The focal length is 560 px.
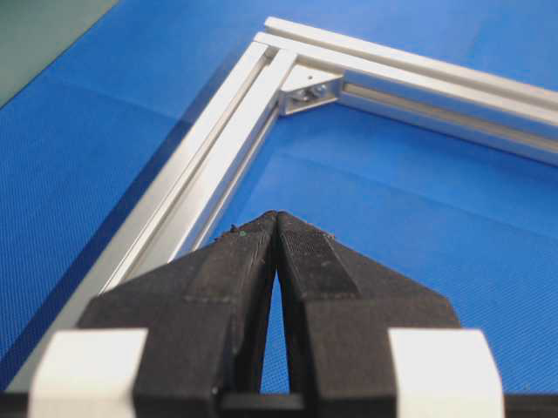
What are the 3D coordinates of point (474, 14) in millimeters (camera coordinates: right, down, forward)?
(152, -141, 407)

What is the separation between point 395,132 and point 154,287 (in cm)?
26.1

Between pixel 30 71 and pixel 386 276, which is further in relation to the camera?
pixel 30 71

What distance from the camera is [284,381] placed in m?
0.221

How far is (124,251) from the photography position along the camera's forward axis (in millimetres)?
223

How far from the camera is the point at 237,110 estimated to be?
11.40 inches

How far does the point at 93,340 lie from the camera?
0.222 ft

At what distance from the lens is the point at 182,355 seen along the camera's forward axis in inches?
2.56

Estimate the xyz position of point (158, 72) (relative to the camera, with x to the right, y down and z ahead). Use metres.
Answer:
(-0.069, -0.083, 0.346)

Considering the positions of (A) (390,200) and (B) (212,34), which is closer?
(A) (390,200)

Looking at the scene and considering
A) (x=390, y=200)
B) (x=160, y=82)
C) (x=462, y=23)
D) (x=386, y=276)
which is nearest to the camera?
(x=386, y=276)

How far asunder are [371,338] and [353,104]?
0.274 meters

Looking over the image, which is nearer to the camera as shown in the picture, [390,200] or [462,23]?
[390,200]

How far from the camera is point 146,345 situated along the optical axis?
0.067m

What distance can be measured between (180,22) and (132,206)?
0.165 meters

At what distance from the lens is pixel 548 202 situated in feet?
0.962

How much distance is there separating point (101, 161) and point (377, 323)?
0.827 feet

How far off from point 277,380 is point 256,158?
0.125 metres

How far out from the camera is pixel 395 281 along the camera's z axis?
8.3 cm

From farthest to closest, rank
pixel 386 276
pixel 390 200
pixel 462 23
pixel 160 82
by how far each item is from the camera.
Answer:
1. pixel 462 23
2. pixel 160 82
3. pixel 390 200
4. pixel 386 276

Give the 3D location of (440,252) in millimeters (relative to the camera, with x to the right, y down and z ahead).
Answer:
(83, 23, 269)

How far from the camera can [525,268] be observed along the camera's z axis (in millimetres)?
266

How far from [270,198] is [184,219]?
2.31 inches
